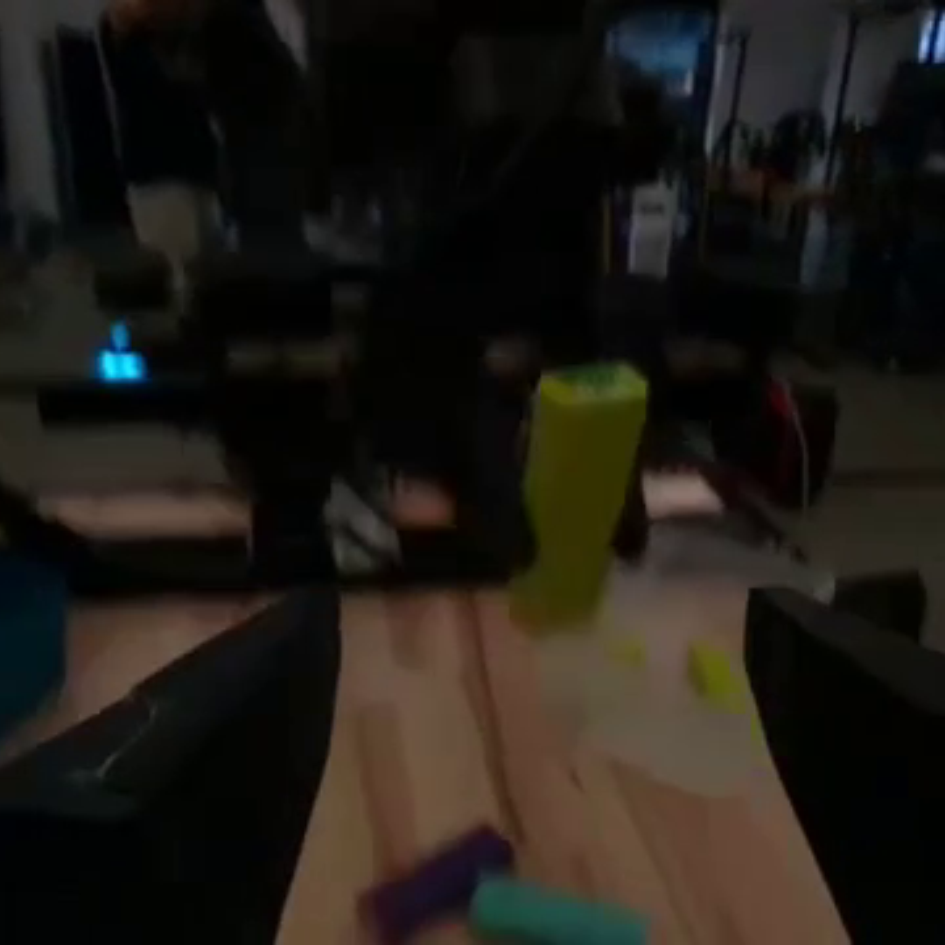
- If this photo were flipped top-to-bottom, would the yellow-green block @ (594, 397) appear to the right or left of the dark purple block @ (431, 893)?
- right
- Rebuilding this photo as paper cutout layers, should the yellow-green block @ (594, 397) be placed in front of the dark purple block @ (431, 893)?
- yes
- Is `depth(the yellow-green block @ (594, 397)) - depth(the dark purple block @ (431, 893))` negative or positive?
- negative
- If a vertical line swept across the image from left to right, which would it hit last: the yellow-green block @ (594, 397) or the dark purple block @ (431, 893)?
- the yellow-green block
